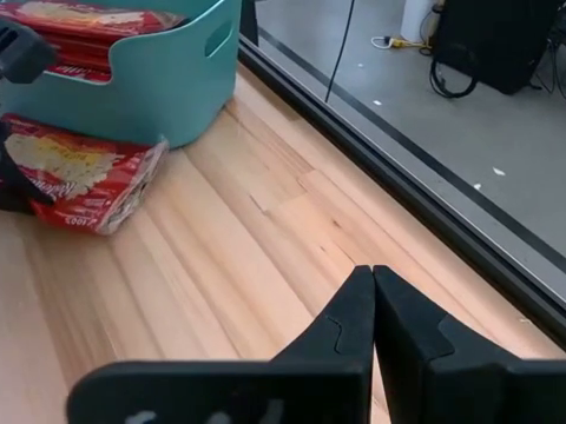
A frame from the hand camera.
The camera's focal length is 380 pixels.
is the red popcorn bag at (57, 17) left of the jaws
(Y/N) Y.
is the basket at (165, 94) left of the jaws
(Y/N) Y.
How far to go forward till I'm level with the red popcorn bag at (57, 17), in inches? Roughly 11.5 inches ahead of the tips.
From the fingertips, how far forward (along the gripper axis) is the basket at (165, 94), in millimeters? 236 millimeters ahead.
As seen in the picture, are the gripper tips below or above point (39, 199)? The gripper tips appear below point (39, 199) in the picture.
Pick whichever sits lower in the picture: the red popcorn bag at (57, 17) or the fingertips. In the picture, the fingertips appear lower than the red popcorn bag at (57, 17).
